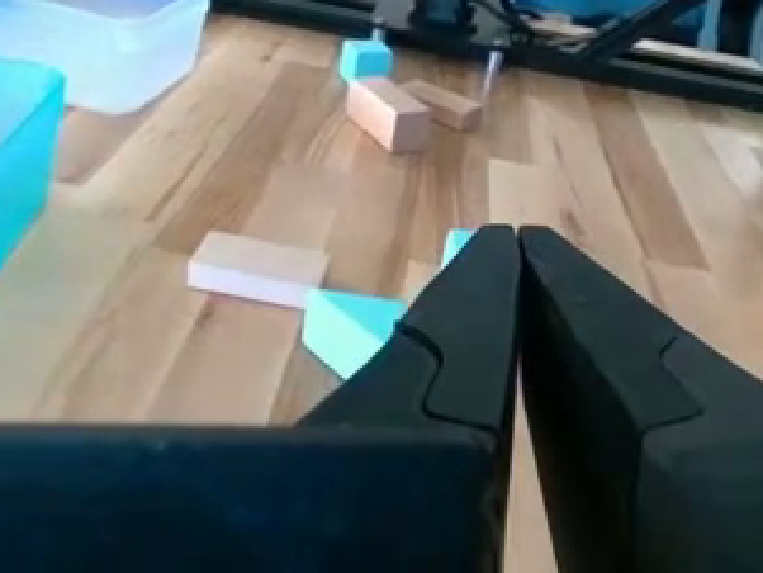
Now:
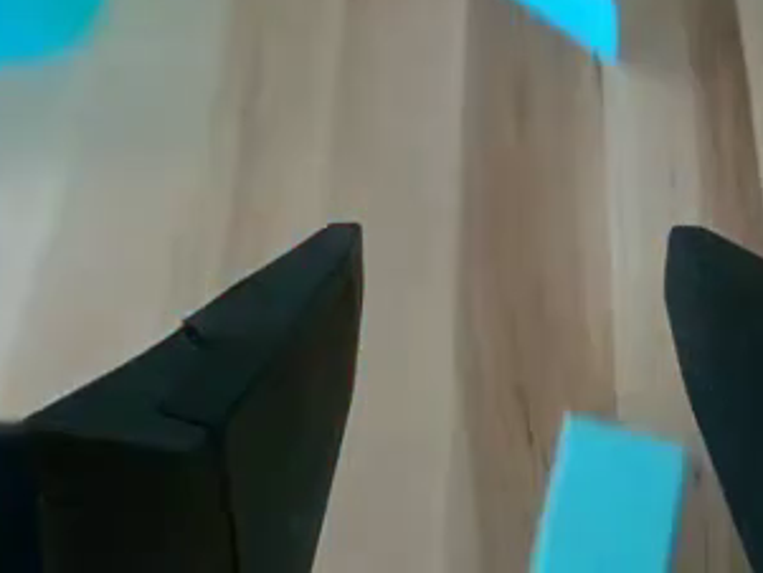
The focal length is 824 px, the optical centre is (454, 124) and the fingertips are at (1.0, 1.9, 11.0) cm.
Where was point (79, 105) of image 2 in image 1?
out of view
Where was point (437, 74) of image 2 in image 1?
[249, 398]
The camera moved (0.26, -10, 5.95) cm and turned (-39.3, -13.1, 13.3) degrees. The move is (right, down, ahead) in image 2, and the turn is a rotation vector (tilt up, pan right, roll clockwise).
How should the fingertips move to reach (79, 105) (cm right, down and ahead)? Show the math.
Match in image 1: out of view, so can't triangulate
Estimated depth ≈ 28.2 cm
Right of the camera = (x − centre x) × depth ÷ focal length = (79 − 454) × 28.2 ÷ 824 = -12.8 cm
Down from the camera = (y − centre y) × depth ÷ focal length = (105 − 124) × 28.2 ÷ 824 = -0.7 cm
Offset = (right, down, depth) − fingertips = (-12.8, -0.7, 28.2) − (1.0, 1.9, 11.0) = (-13.8, -2.6, 17.2) cm
If I closed now, would that point be between the fingertips? no
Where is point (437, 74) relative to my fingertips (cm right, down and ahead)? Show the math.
Match in image 1: (249, 398)
Lens distortion: small
With the camera's turn undone = (249, 398) rotated by (39.3, 13.1, -13.3) degrees = (446, -170)
Parallax in y = -170 − 74 = -244 px
Pixels from centre = -170 − 124 = -294 px
Depth = (focal length × move down − pixels from centre × move ahead) ÷ parallax = (824 × (-10) − (-294) × 5.95) ÷ (-244) = (-8240 − (-1749.3)) ÷ (-244) = -6490.7 ÷ (-244) = 26.6 cm
Right of the camera = (x − centre x) × depth ÷ focal length = (437 − 454) × 26.6 ÷ 824 = -0.5 cm
Down from the camera = (y − centre y) × depth ÷ focal length = (74 − 124) × 26.6 ÷ 824 = -1.6 cm
Offset = (right, down, depth) − fingertips = (-0.5, -1.6, 26.6) − (1.0, 1.9, 11.0) = (-1.5, -3.5, 15.6) cm
If I closed now, would that point be between the fingertips? no
